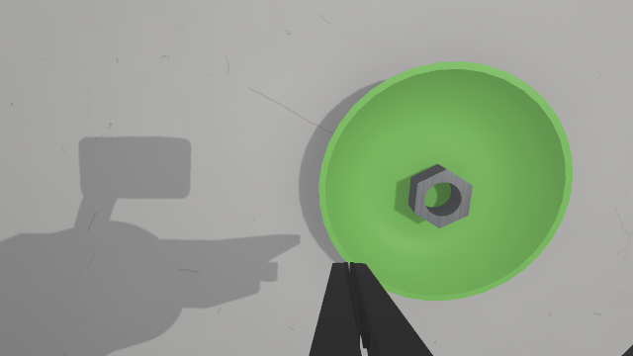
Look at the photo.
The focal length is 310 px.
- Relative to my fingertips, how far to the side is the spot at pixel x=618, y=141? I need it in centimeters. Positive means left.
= -13.7
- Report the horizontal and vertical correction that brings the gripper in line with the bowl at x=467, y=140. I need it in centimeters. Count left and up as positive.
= [-6.2, 4.7]
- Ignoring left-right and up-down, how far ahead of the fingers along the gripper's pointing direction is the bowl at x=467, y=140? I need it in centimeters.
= 4.5
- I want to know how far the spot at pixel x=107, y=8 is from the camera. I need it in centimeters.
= 15.5
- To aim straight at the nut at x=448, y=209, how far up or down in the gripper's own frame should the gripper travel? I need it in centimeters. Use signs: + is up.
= 1.3
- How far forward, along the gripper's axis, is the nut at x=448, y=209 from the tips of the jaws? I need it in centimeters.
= 4.0
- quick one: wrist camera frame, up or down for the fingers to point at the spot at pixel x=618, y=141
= up
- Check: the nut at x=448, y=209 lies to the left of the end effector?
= No
